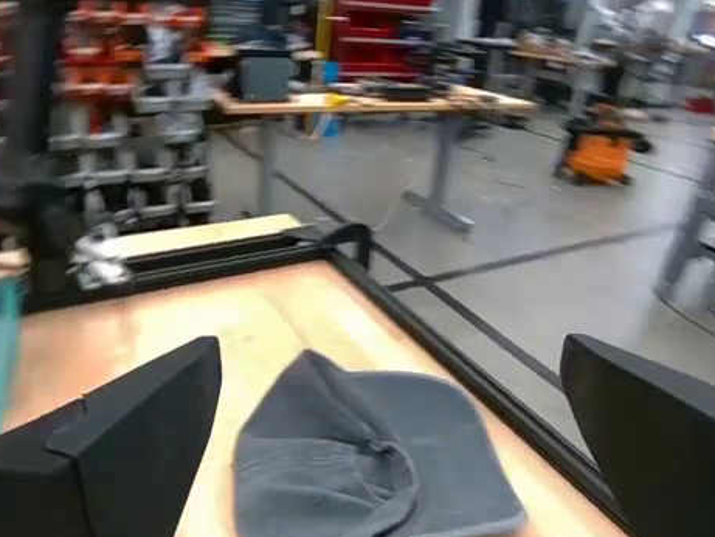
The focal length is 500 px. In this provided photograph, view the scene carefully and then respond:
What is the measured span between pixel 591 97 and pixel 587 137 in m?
1.853

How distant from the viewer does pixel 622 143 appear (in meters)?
3.992

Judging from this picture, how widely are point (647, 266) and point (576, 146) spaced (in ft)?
5.078

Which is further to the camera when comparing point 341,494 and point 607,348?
point 341,494

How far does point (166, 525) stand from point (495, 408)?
1.476ft

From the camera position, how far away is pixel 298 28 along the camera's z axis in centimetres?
465.6

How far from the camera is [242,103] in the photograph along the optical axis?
2.194 m

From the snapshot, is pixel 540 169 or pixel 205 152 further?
pixel 540 169

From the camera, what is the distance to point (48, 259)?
0.563m

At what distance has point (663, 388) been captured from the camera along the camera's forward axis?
7.9cm

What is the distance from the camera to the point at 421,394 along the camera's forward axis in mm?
452

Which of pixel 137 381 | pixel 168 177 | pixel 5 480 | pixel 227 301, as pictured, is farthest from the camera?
pixel 168 177

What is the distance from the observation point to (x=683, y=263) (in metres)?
2.511

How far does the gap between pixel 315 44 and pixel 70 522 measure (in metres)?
5.041

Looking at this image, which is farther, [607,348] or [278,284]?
[278,284]

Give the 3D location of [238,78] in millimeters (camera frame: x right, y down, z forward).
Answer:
(-527, -835, 2178)

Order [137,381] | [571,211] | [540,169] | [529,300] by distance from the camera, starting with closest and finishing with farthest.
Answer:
[137,381]
[529,300]
[571,211]
[540,169]

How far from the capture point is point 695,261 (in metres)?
2.542

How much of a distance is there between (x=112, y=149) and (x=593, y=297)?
2301 millimetres

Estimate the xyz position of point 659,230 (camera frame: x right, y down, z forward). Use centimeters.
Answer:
(199.3, -25.1, 335.5)

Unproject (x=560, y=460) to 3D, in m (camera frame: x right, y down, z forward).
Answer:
(0.173, 0.164, 0.432)

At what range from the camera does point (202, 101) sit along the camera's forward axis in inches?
82.00

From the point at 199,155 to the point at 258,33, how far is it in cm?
292.2
